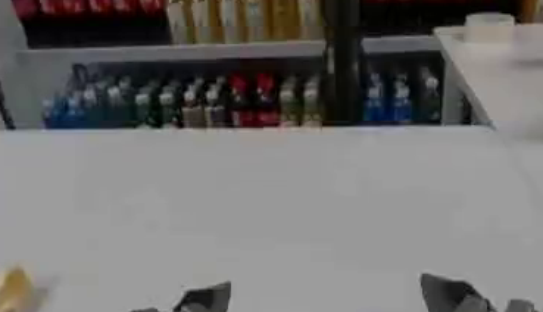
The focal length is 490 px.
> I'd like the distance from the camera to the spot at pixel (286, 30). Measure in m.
around 1.364 metres
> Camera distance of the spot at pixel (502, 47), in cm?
around 95.6 centimetres
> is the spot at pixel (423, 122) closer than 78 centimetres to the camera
no
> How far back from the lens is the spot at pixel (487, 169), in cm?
around 51.4 centimetres
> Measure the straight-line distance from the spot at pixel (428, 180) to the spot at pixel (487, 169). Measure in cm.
around 7.1 centimetres
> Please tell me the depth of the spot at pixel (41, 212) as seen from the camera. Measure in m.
around 0.510 metres
